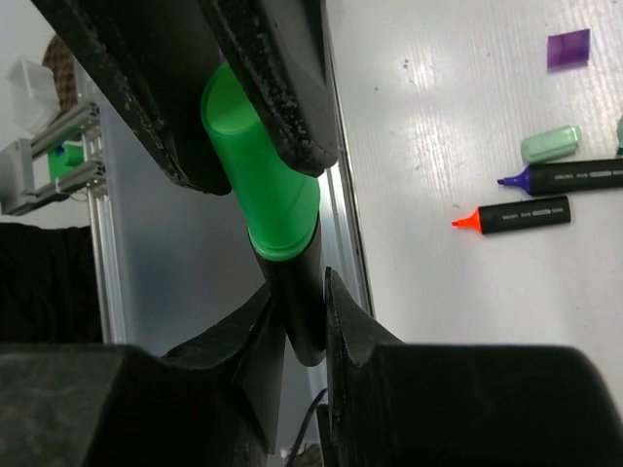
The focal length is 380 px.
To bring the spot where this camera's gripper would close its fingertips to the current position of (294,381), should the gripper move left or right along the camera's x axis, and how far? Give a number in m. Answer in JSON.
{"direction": "left", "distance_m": 0.027}

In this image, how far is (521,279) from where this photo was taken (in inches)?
14.00

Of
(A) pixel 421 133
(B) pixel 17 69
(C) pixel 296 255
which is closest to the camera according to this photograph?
(C) pixel 296 255

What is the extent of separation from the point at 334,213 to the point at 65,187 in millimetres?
633

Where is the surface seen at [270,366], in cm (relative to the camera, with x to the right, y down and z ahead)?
(-1.2, 3.2, 9.2)

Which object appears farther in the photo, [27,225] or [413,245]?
[27,225]

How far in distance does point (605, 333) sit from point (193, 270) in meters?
0.529

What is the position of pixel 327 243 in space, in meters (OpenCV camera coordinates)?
(0.011, 0.015, 0.467)

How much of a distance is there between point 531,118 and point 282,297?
0.342 m

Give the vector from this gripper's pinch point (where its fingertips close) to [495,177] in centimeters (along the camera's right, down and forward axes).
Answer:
(17.6, -7.0, 21.7)

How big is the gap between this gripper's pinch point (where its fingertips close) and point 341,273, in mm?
312

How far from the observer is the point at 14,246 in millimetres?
816

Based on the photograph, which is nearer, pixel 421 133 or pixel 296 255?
pixel 296 255

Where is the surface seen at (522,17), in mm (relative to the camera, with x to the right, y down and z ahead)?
(189, -199, 351)

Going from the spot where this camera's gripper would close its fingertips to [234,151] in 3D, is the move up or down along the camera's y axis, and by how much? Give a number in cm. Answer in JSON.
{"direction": "up", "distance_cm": 3.2}

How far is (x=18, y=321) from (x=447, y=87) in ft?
2.949

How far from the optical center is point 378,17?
16.93 inches

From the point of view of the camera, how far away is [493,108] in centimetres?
36.6

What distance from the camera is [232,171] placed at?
2.68 inches

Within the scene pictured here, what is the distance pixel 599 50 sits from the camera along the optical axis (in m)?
0.320

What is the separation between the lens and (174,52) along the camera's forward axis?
0.061 metres

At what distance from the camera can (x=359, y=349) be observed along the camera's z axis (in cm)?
7.5

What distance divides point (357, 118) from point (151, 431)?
1.446ft

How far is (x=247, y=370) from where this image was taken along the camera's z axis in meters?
0.067

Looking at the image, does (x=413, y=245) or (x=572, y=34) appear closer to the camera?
(x=572, y=34)

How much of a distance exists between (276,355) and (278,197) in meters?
0.052

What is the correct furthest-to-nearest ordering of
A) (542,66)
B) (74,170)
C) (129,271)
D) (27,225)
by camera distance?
1. (27,225)
2. (74,170)
3. (129,271)
4. (542,66)
